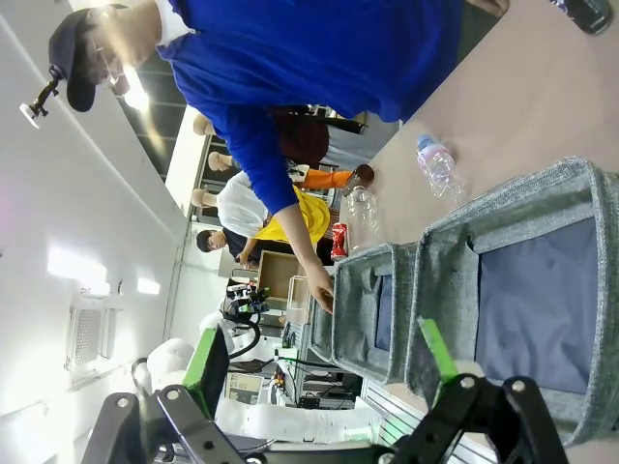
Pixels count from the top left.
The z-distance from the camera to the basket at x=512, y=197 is 29.3 centimetres.
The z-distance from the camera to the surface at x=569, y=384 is 24.1 centimetres.
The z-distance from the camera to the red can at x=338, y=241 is 113.4 centimetres.
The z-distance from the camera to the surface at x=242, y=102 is 71.7 centimetres.
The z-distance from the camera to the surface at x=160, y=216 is 452.7 centimetres.
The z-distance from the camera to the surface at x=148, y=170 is 386.6 centimetres.
